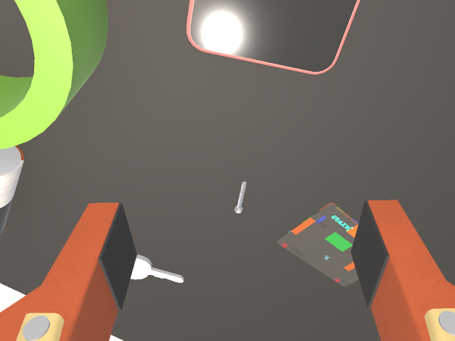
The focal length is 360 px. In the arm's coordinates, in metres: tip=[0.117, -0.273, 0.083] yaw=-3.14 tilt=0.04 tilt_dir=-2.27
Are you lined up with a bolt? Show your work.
Bolt: at (239, 206)
Spot straight below the gripper: (236, 78)
Error right in the image ≈ 0.001 m
Error up in the image ≈ -0.091 m
Image right, in the arm's axes = (cos(yaw), sin(yaw)) = (cos(-3.14), sin(-3.14)) = (-1.000, -0.002)
Image up, in the arm's axes = (-sin(yaw), cos(yaw)) = (0.002, -1.000)
Move = error right × image right + error up × image up = 0.001 × (-1.000, -0.002) + (-0.091) × (0.002, -1.000) = (-0.001, 0.091) m
New position = tip + move = (0.117, -0.273) + (-0.001, 0.091) = (0.116, -0.182) m
Distance to move = √((-0.001)² + 0.091²) = 0.091 m
Lined up (within 0.02 m)? 0.091 ≥ 0.02, so no
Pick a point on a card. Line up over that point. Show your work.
Card: at (326, 243)
Spot straight below the gripper: (236, 78)
Error right in the image ≈ 0.066 m
Error up in the image ≈ -0.134 m
Image right, in the arm's axes = (cos(yaw), sin(yaw)) = (cos(-3.14), sin(-3.14)) = (-1.000, -0.002)
Image up, in the arm's axes = (-sin(yaw), cos(yaw)) = (0.002, -1.000)
Move = error right × image right + error up × image up = 0.066 × (-1.000, -0.002) + (-0.134) × (0.002, -1.000) = (-0.066, 0.134) m
New position = tip + move = (0.117, -0.273) + (-0.066, 0.134) = (0.051, -0.139) m
Distance to move = √((-0.066)² + 0.134²) = 0.149 m
Lined up before moving (within 0.02 m)? 0.149 ≥ 0.02, so no
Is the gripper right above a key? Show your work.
Key: at (147, 269)
Spot straight below the gripper: (236, 78)
Error right in the image ≈ -0.070 m
Error up in the image ≈ -0.155 m
Image right, in the arm's axes = (cos(yaw), sin(yaw)) = (cos(-3.14), sin(-3.14)) = (-1.000, -0.002)
Image up, in the arm's axes = (-sin(yaw), cos(yaw)) = (0.002, -1.000)
Move = error right × image right + error up × image up = -0.070 × (-1.000, -0.002) + (-0.155) × (0.002, -1.000) = (0.070, 0.155) m
New position = tip + move = (0.117, -0.273) + (0.070, 0.155) = (0.187, -0.118) m
Distance to move = √(0.070² + 0.155²) = 0.170 m
Lined up (within 0.02 m)? 0.170 ≥ 0.02, so no
